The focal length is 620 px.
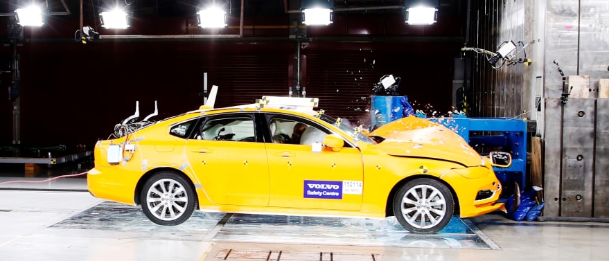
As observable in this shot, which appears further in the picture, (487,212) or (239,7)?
(239,7)

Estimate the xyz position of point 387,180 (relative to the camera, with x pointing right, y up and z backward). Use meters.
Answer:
(0.93, -0.56, -6.82)

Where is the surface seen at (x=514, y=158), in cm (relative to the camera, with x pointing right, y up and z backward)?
(295, -40, -850)

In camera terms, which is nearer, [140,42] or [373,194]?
[373,194]

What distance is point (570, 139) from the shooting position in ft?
26.0

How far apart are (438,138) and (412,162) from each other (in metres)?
0.70

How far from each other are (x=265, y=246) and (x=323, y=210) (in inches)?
33.0

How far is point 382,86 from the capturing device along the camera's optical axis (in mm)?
9611

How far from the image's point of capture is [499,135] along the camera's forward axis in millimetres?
9368

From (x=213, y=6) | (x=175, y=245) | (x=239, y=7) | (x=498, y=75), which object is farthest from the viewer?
(x=239, y=7)

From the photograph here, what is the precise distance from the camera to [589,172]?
7927mm

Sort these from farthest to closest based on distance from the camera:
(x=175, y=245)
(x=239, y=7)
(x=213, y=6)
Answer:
(x=239, y=7), (x=213, y=6), (x=175, y=245)

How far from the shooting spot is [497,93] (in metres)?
10.3

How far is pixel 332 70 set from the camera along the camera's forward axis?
15704 mm

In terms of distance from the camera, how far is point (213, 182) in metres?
7.11

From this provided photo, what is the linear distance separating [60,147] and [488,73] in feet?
33.7

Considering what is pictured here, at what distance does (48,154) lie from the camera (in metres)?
13.9

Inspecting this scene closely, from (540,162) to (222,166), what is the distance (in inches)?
164

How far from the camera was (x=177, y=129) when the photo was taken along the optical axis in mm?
7356

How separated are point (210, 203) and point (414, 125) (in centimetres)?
277

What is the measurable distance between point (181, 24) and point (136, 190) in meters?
9.65

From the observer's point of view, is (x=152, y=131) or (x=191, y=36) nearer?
(x=152, y=131)

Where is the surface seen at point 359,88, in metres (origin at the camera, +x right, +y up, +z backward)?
(1.42, 1.08, -15.70)
